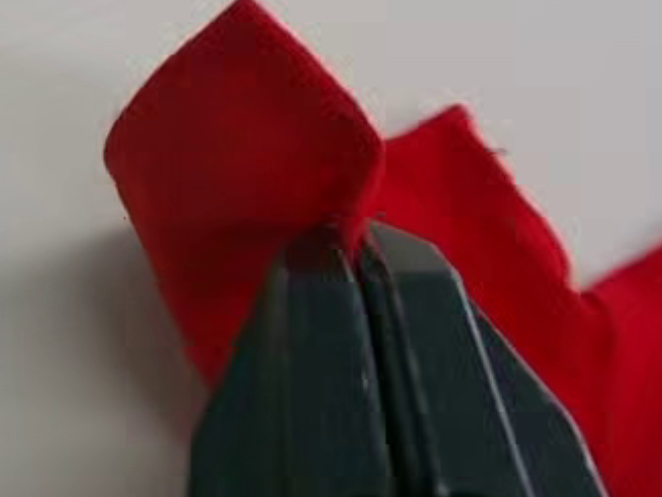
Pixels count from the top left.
Determine whether the point at (480, 193) or the point at (185, 282) is closer to the camera.
The point at (185, 282)
Determine whether the point at (313, 349) or the point at (293, 84) is closer to the camera.
The point at (313, 349)
Determine whether the point at (1, 266) or the point at (340, 307) is closer to the camera.
The point at (340, 307)
The point at (1, 266) from the point at (185, 282), distance?
Approximately 0.034 m
What's the range from the camera to the point at (321, 351)?
Approximately 0.065 m
Say how far the point at (293, 84) is from the point at (313, 349).
Approximately 0.039 m
